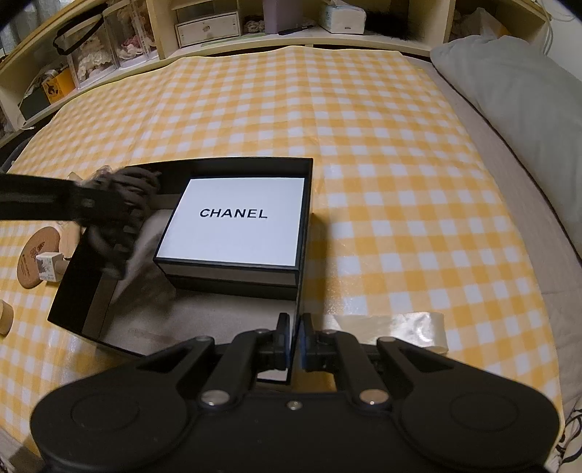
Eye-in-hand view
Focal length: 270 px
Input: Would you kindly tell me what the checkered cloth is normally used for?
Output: A cloth like this is normally used to cover and protect a table.
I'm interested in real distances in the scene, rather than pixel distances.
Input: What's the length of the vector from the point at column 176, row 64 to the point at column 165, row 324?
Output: About 56.3 centimeters apart.
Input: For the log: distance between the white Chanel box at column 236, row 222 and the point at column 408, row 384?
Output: Around 16.9 centimeters, point to point.
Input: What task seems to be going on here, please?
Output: Putting items into, or taking them out of, a dark open box.
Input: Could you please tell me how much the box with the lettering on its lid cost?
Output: I can't tell what the box cost from the photo.
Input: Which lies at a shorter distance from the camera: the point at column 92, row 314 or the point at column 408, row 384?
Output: It looks like the point at column 408, row 384 is nearer.
